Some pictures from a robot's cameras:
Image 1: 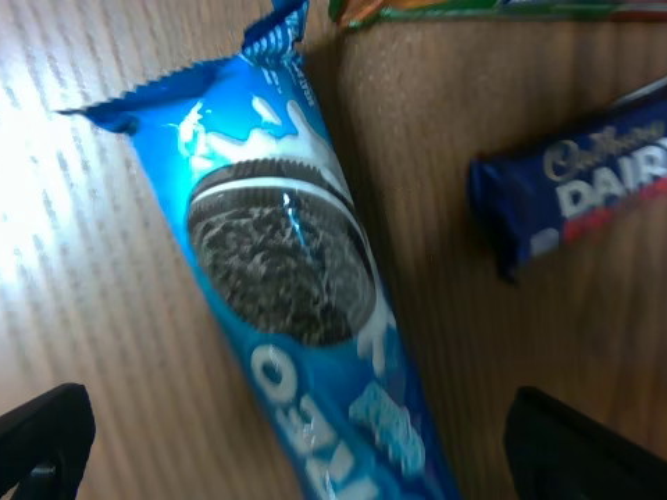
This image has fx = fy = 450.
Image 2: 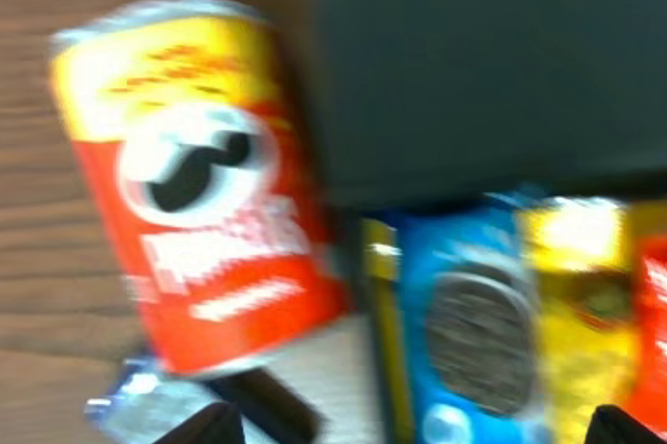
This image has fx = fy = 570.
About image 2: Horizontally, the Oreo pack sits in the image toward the right.
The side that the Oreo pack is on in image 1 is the left.
